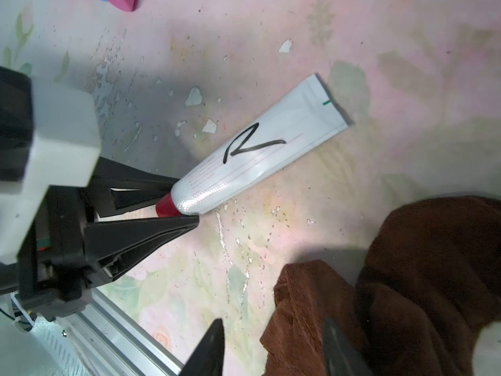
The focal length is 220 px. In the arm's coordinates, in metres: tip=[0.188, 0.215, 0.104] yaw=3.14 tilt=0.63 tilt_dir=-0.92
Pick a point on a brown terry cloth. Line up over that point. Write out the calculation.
Brown terry cloth: at (312, 293)
Spot straight below the gripper: (302, 281)
Offset right in the image ≈ 0.007 m
Offset up in the image ≈ -0.005 m
Image right, in the arm's axes = (cos(yaw), sin(yaw)) = (cos(3.14), sin(3.14)) = (-1.000, 0.002)
Image up, in the arm's axes = (-sin(yaw), cos(yaw)) = (-0.002, -1.000)
Move = offset right * image right + offset up * image up = 0.007 * (-1.000, 0.002) + (-0.005) * (-0.002, -1.000) = (-0.007, 0.005) m
Target = tip + move = (0.188, 0.215) + (-0.007, 0.005) = (0.181, 0.220) m
Distance to move = sqrt((-0.007)^2 + 0.005^2) = 0.009 m
Lined up before moving (within 0.02 m)? 0.009 < 0.02, so yes
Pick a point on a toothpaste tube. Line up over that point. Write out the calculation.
Toothpaste tube: at (303, 120)
Spot straight below the gripper: (302, 281)
Offset right in the image ≈ -0.008 m
Offset up in the image ≈ 0.110 m
Image right, in the arm's axes = (cos(yaw), sin(yaw)) = (cos(3.14), sin(3.14)) = (-1.000, 0.002)
Image up, in the arm's axes = (-sin(yaw), cos(yaw)) = (-0.002, -1.000)
Move = offset right * image right + offset up * image up = -0.008 * (-1.000, 0.002) + 0.110 * (-0.002, -1.000) = (0.008, -0.110) m
Target = tip + move = (0.188, 0.215) + (0.008, -0.110) = (0.196, 0.105) m
Distance to move = sqrt(0.008^2 + (-0.110)^2) = 0.110 m
Lined up before moving (within 0.02 m)? 0.110 >= 0.02, so no
